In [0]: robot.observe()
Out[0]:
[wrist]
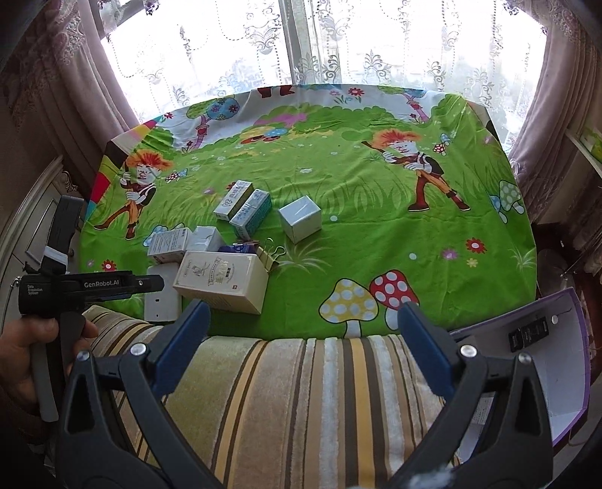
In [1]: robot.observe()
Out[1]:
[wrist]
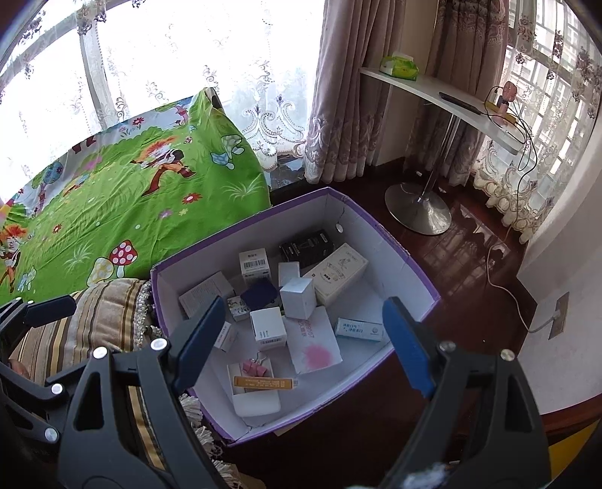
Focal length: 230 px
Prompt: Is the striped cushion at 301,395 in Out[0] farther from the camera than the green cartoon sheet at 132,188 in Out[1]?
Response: no

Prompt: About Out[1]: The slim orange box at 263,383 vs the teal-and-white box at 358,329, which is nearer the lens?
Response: the slim orange box

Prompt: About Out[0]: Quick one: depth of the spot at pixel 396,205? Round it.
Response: 33 centimetres

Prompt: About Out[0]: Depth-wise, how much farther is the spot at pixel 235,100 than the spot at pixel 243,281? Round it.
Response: 36 centimetres

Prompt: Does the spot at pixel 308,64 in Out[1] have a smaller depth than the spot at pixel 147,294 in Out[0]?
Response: no

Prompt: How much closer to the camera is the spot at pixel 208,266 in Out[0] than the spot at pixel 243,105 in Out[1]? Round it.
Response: 60 centimetres

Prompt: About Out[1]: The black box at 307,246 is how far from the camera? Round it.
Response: 38 centimetres

